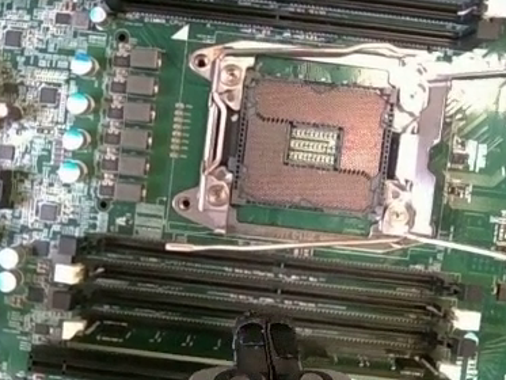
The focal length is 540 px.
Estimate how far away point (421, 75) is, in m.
0.206
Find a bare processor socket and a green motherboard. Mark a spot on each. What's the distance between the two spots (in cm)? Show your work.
Bare processor socket: at (315, 143), depth ~ 20.8 cm
Green motherboard: at (10, 122), depth ~ 21.1 cm
Gap across the image ~ 12.1 cm
Depth gap = 21.1 - 20.8 = 0.3 cm
Distance = sqrt(gap across the image**2 + depth gap**2) = sqrt(12.1**2 + 0.3**2) = 12.1 cm
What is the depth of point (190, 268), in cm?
21.0
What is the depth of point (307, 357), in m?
0.206
